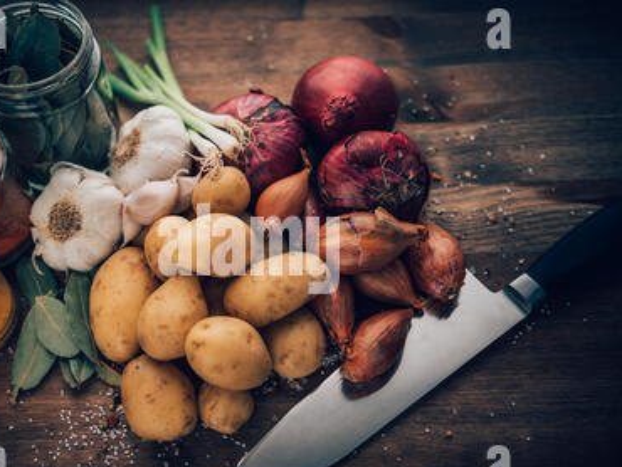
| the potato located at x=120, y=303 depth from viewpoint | 339 mm |
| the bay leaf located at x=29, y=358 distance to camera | 372 mm |
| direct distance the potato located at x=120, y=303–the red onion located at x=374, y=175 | 155 mm |
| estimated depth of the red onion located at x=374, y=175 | 350 mm |
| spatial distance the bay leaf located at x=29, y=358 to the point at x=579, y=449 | 324 mm |
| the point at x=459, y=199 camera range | 411 mm |
